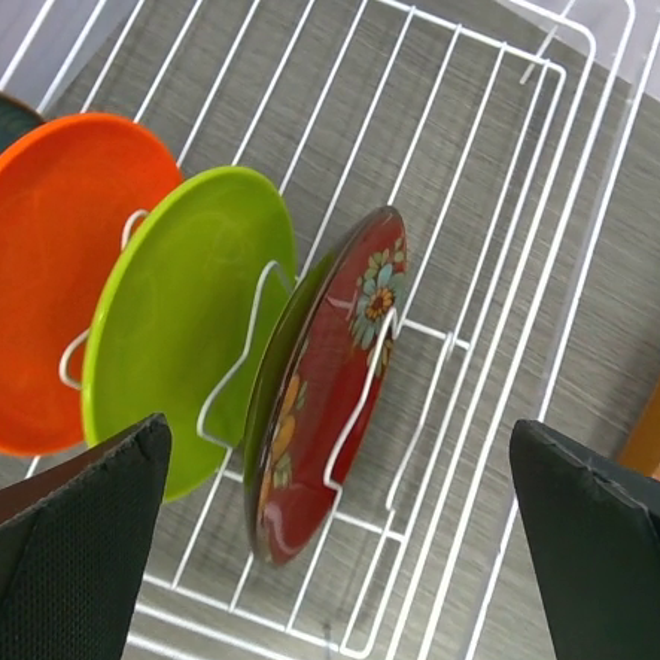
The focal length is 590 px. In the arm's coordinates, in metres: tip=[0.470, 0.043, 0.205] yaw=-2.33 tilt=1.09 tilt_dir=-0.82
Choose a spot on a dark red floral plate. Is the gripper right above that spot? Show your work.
Dark red floral plate: pixel (332, 321)
Where the gripper would land: (320, 455)
Offset right in the image ~ 0.002 m
Offset up in the image ~ 0.049 m
Image right, in the arm's axes = (cos(yaw), sin(yaw)) = (cos(-2.33), sin(-2.33)) = (-0.688, -0.725)
Image up, in the arm's axes = (-sin(yaw), cos(yaw)) = (0.725, -0.688)
Move = offset right * image right + offset up * image up = 0.002 * (-0.688, -0.725) + 0.049 * (0.725, -0.688) = (0.034, -0.035) m
Target = tip + move = (0.470, 0.043) + (0.034, -0.035) = (0.504, 0.008) m
Distance to move = sqrt(0.034**2 + (-0.035)**2) = 0.049 m
Lined up (within 0.02 m)? 0.049 >= 0.02, so no
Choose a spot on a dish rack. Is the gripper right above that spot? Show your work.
Dish rack: pixel (484, 119)
Where the gripper would land: (320, 455)
Offset right in the image ~ 0.106 m
Offset up in the image ~ 0.215 m
Image right, in the arm's axes = (cos(yaw), sin(yaw)) = (cos(-2.33), sin(-2.33)) = (-0.688, -0.725)
Image up, in the arm's axes = (-sin(yaw), cos(yaw)) = (0.725, -0.688)
Move = offset right * image right + offset up * image up = 0.106 * (-0.688, -0.725) + 0.215 * (0.725, -0.688) = (0.083, -0.225) m
Target = tip + move = (0.470, 0.043) + (0.083, -0.225) = (0.553, -0.182) m
Distance to move = sqrt(0.083**2 + (-0.225)**2) = 0.240 m
Lined up (within 0.02 m)? 0.240 >= 0.02, so no
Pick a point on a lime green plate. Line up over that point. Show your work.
Lime green plate: pixel (170, 319)
Where the gripper would land: (320, 455)
Offset right in the image ~ -0.061 m
Offset up in the image ~ 0.051 m
Image right, in the arm's axes = (cos(yaw), sin(yaw)) = (cos(-2.33), sin(-2.33)) = (-0.688, -0.725)
Image up, in the arm's axes = (-sin(yaw), cos(yaw)) = (0.725, -0.688)
Move = offset right * image right + offset up * image up = -0.061 * (-0.688, -0.725) + 0.051 * (0.725, -0.688) = (0.079, 0.009) m
Target = tip + move = (0.470, 0.043) + (0.079, 0.009) = (0.549, 0.052) m
Distance to move = sqrt(0.079**2 + 0.009**2) = 0.080 m
Lined up already (within 0.02 m)? 0.080 >= 0.02, so no
